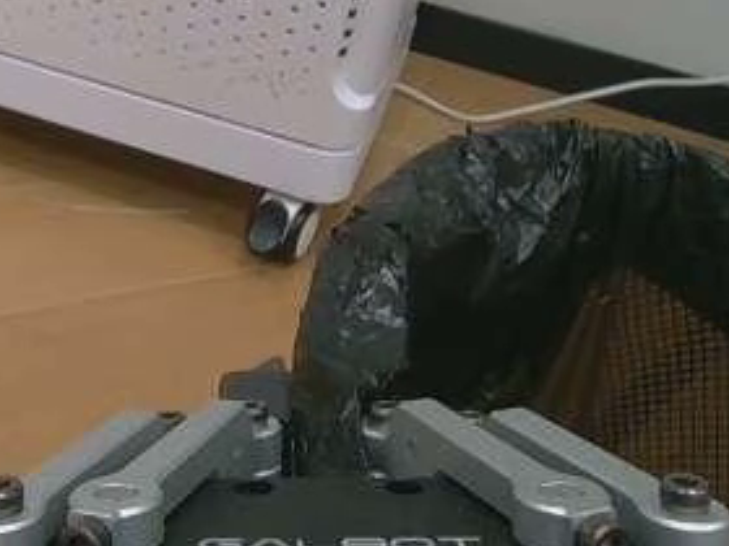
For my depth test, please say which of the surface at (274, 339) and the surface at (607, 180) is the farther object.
The surface at (274, 339)
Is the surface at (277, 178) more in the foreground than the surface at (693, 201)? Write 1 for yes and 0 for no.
0
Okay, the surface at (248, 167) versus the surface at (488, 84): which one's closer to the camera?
The surface at (248, 167)
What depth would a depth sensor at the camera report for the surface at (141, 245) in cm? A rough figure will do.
Around 74 centimetres
